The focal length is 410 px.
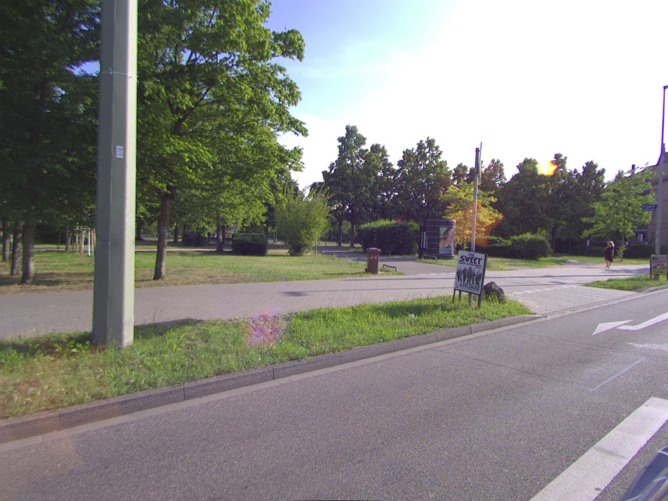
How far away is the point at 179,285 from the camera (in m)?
9.82

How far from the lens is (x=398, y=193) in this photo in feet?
166

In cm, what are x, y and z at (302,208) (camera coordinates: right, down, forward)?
(-205, -270, 2746)

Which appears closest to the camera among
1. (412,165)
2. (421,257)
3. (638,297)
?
(638,297)

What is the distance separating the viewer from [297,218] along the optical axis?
92.8 feet

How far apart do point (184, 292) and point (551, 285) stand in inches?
464

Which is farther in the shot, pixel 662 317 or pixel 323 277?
pixel 323 277

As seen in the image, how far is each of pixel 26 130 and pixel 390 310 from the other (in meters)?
9.23

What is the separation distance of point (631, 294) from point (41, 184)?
16598 millimetres

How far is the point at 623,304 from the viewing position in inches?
423

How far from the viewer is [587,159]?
5646cm

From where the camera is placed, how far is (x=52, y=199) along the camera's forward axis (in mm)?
9236

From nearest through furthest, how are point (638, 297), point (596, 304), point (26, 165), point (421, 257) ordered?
1. point (26, 165)
2. point (596, 304)
3. point (638, 297)
4. point (421, 257)

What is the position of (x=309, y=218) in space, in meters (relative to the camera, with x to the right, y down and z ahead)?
(-1.65, -2.10, 28.52)

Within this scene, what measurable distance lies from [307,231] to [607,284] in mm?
18147

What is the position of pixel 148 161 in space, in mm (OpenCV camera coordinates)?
(-4193, -1946, 9416)

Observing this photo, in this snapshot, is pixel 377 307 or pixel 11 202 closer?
pixel 377 307

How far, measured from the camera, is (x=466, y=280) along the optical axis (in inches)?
359

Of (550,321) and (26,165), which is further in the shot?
(26,165)

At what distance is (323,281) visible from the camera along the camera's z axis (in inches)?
466

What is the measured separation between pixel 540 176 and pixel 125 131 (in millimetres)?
55665

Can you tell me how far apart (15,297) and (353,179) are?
43.5m

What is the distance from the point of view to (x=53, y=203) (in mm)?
9179
